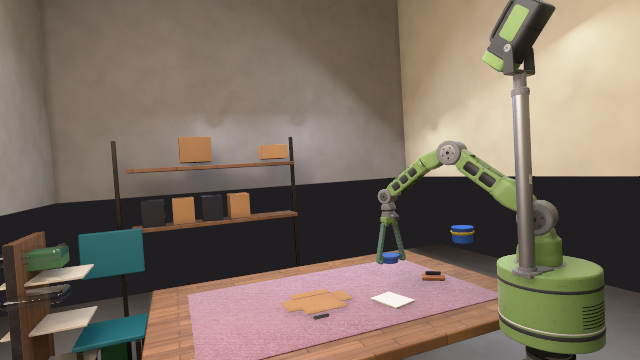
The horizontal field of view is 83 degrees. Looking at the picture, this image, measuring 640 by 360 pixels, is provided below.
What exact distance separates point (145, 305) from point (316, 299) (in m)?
3.078

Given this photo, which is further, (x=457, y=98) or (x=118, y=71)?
(x=457, y=98)

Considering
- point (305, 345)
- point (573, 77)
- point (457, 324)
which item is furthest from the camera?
point (573, 77)

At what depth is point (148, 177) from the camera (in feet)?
10.076

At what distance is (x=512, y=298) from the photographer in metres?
1.322

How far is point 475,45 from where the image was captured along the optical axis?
304.1 centimetres

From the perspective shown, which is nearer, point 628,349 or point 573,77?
point 573,77

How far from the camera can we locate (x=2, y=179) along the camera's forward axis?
197.0 cm

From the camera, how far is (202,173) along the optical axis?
3.236m

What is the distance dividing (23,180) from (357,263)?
2237mm

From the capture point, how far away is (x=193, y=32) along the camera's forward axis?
10.493ft

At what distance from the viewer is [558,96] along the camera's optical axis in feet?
7.961

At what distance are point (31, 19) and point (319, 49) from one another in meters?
2.322

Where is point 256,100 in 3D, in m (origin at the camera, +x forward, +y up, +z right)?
(3.414, 0.749, -0.598)

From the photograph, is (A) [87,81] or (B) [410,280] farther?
(A) [87,81]

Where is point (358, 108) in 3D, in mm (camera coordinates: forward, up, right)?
(3825, 755, 406)

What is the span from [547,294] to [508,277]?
13.4 cm

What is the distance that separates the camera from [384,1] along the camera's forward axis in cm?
393.5

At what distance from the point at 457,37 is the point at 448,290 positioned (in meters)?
2.306

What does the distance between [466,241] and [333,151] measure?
4.974 feet

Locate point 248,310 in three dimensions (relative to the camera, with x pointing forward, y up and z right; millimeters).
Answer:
(1858, -669, -367)

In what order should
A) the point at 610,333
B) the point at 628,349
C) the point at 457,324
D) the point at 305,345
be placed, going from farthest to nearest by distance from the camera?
the point at 610,333, the point at 628,349, the point at 457,324, the point at 305,345

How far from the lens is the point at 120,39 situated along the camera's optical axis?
9.791ft
